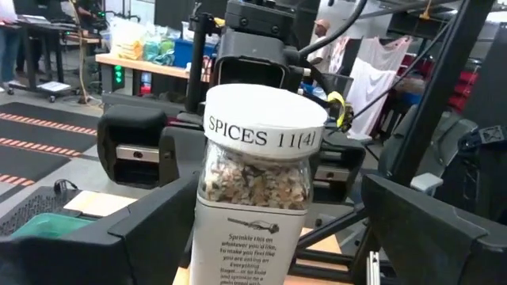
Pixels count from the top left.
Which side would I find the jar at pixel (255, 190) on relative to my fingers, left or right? Left
